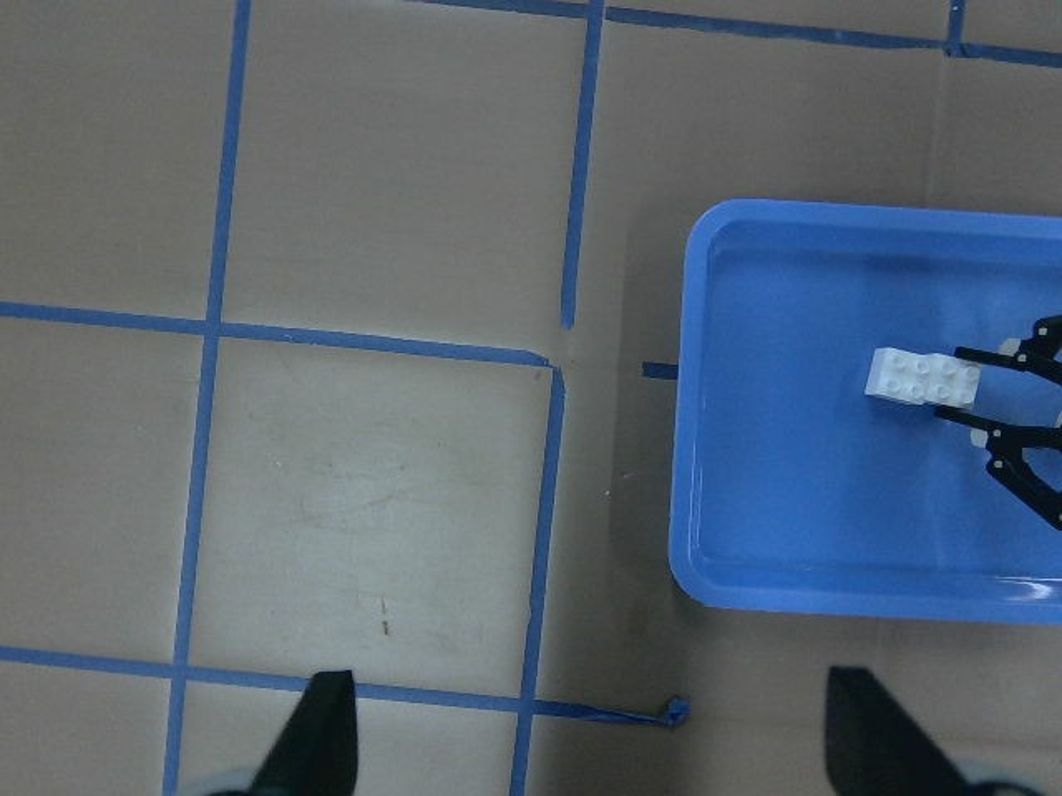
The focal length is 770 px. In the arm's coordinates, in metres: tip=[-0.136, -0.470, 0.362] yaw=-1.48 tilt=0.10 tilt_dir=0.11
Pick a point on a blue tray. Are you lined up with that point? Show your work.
Blue tray: at (823, 498)
Spot straight below the gripper: (555, 480)
Error right in the image ≈ 0.184 m
Error up in the image ≈ -0.014 m
Image right, in the arm's axes = (cos(yaw), sin(yaw)) = (cos(-1.48), sin(-1.48)) = (0.091, -0.996)
Image up, in the arm's axes = (-sin(yaw), cos(yaw)) = (0.996, 0.091)
Move = error right × image right + error up × image up = 0.184 × (0.091, -0.996) + (-0.014) × (0.996, 0.091) = (0.003, -0.185) m
Goal = tip + move = (-0.136, -0.470) + (0.003, -0.185) = (-0.133, -0.655) m
Length of the move = √(0.003² + (-0.185)²) = 0.185 m
Lined up (within 0.02 m)? 0.185 ≥ 0.02, so no
